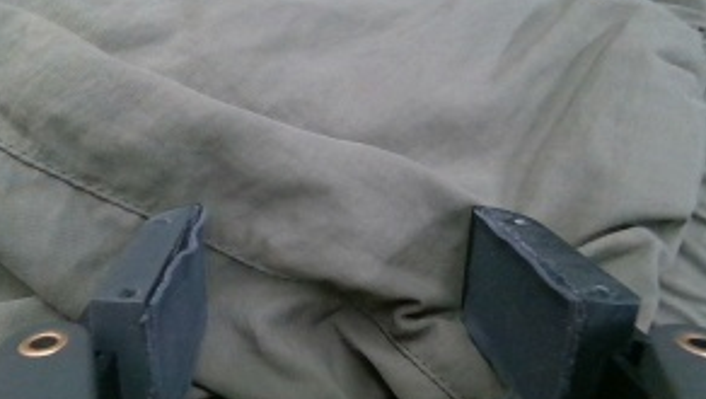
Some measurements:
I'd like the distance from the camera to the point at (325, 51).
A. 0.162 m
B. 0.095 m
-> A.
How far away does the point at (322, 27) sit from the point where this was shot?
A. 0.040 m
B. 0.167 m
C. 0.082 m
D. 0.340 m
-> B.
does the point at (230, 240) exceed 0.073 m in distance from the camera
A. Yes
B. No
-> A.
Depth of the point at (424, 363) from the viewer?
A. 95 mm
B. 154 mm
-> A.
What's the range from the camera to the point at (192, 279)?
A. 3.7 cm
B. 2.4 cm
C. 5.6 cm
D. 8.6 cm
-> D.
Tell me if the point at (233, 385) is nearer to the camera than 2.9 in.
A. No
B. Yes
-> A.
